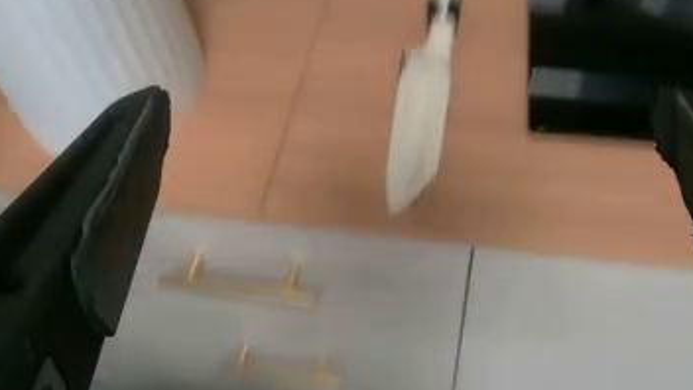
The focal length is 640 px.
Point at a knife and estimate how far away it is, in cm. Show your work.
Location: (424, 111)
Endpoints: (399, 85), (449, 92)
Span in the image = √((449 - 399)² + (92 - 85)²) = 50 px
Actual span ≈ 3.8 cm
Depth = focal length × actual span / span in the image = 640 × 3.8 / 50 = 48.6 cm
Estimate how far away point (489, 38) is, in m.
0.51
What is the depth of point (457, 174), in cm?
43.9
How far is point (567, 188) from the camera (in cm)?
42.5
